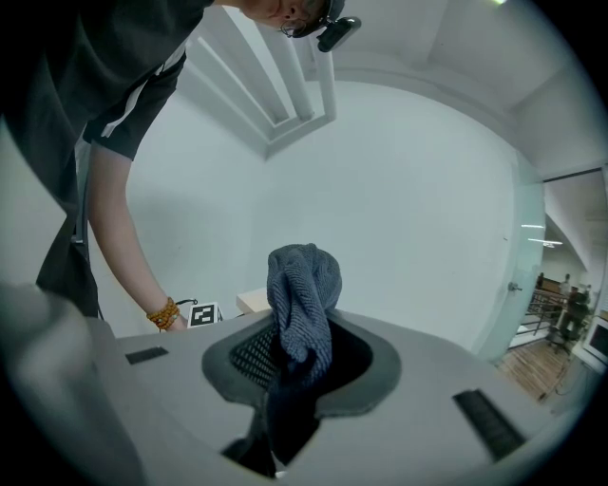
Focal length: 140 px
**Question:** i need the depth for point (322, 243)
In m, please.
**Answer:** 0.984 m

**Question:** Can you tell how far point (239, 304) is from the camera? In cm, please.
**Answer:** 53.4 cm

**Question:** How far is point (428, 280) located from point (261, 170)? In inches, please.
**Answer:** 59.3 in

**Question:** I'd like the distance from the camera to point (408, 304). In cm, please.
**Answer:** 81.5 cm

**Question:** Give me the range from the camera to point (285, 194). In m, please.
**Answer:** 1.054 m

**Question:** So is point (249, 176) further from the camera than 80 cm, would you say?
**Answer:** yes

